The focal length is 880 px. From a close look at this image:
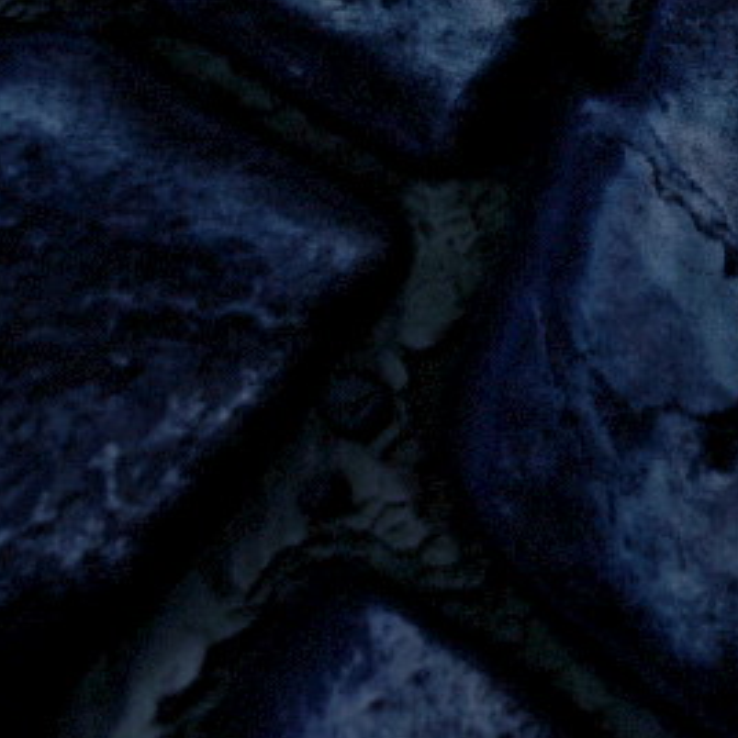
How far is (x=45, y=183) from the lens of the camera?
679mm

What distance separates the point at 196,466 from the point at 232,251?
0.16m

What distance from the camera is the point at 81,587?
0.59 m

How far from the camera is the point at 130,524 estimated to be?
608 millimetres

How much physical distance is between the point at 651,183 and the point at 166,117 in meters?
0.42

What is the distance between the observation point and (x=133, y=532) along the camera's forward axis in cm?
61

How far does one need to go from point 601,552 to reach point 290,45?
49 centimetres

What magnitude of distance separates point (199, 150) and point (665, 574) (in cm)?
47

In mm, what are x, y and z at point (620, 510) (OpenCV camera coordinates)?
(187, 101, 652)

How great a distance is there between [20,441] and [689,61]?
2.20 ft

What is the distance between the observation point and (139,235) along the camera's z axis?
2.21 ft

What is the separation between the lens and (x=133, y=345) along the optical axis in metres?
0.65

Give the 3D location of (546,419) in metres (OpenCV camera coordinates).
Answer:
(0.14, 0.04, 0.67)

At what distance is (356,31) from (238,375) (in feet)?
1.10

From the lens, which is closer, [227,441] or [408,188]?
[227,441]

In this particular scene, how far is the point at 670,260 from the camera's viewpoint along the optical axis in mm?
735

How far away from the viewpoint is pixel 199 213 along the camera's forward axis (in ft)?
2.26

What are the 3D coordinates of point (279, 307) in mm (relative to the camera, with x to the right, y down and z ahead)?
(-60, -50, 670)

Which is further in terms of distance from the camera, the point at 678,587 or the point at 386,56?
the point at 386,56

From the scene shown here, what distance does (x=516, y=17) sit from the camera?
0.81m
